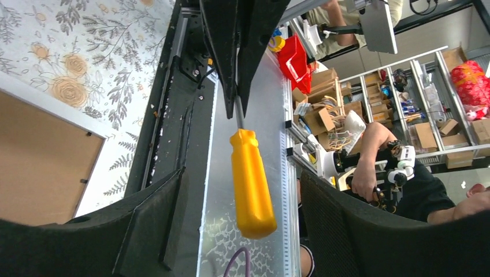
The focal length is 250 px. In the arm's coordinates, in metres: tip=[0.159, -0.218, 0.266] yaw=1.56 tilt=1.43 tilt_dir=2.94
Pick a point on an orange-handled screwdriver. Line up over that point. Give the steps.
Orange-handled screwdriver: at (252, 184)
Spot straight below the gripper: (59, 214)
Gap right in the picture ~ -0.016 m (measured in the arm's xy plane; from this camera angle, the point appears right of the landing spot)
Gap up in the picture ~ -0.014 m (measured in the arm's xy plane; from this camera angle, the point appears above the landing spot)
Picture right, in the arm's axes = (cos(yaw), sin(yaw)) = (cos(1.56), sin(1.56)) = (0.011, 1.000)
Picture up, in the arm's axes = (-sin(yaw), cos(yaw)) = (-1.000, 0.011)
Move = gap right * picture right + gap up * picture up = -0.016 * (0.011, 1.000) + (-0.014) * (-1.000, 0.011) = (0.014, -0.016) m
Target = tip + move = (0.159, -0.218) + (0.014, -0.016) = (0.173, -0.234) m
Length of the move = sqrt(0.014**2 + (-0.016)**2) = 0.021 m
Lined up already (within 0.02 m)? 0.021 >= 0.02, so no
